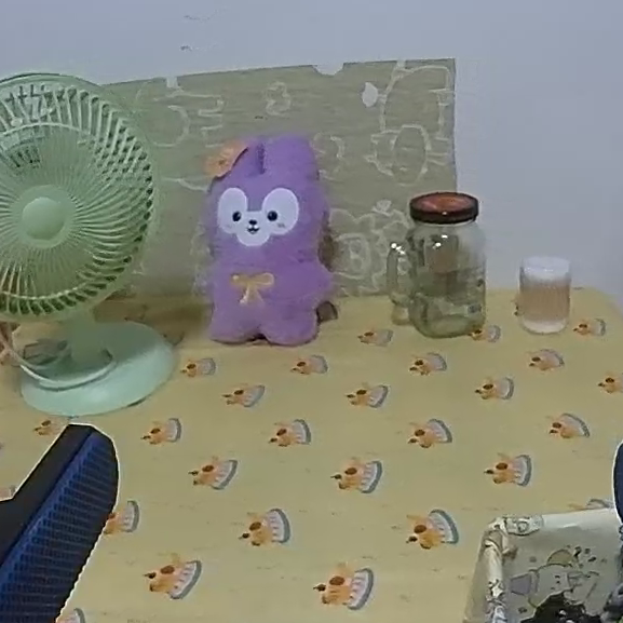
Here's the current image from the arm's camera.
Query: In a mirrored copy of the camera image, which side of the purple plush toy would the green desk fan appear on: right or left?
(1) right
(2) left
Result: 1
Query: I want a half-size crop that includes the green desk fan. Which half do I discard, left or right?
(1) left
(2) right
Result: 2
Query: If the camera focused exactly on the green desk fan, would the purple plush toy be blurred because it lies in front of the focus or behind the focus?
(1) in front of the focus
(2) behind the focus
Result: 2
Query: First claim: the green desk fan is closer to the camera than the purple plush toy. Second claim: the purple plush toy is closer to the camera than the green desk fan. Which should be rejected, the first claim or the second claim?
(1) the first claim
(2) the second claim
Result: 2
